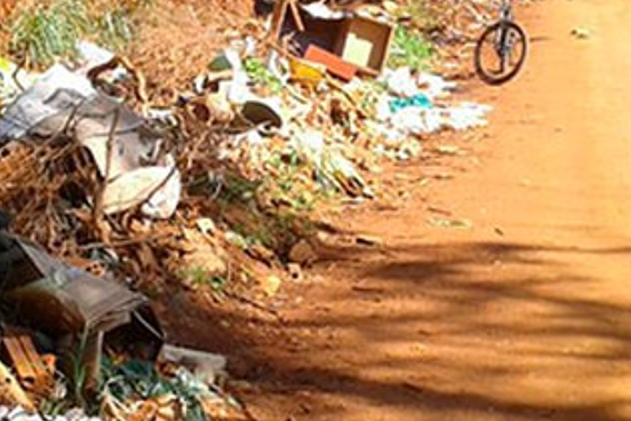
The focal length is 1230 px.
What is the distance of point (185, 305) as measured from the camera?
243 inches

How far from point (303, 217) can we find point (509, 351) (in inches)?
101

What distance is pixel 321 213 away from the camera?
8.38m

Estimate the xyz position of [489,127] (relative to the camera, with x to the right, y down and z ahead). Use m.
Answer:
(1.59, -0.76, 11.32)

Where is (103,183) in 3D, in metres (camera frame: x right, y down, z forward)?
(-1.09, -0.14, 6.27)

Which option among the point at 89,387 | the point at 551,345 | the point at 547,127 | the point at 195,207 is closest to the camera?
the point at 89,387

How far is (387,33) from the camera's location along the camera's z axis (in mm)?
12061

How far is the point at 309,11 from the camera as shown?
11.8 metres

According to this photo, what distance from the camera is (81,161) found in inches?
249

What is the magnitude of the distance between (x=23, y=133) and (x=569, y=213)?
3607 millimetres

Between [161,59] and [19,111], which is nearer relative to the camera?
[19,111]

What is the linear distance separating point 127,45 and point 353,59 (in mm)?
2887

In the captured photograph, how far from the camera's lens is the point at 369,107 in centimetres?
1117

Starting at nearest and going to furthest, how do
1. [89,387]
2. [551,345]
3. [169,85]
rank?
[89,387] < [551,345] < [169,85]

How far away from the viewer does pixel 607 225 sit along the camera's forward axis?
7.74 meters

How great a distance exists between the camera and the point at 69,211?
6.26m

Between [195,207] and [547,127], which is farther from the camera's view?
[547,127]

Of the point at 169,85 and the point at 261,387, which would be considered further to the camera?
the point at 169,85

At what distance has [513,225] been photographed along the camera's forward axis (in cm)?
793

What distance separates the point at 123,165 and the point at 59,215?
478mm

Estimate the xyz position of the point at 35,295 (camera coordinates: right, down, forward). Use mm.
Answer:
(-1182, 358, 5134)

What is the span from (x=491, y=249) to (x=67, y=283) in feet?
10.1

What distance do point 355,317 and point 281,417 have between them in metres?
1.33
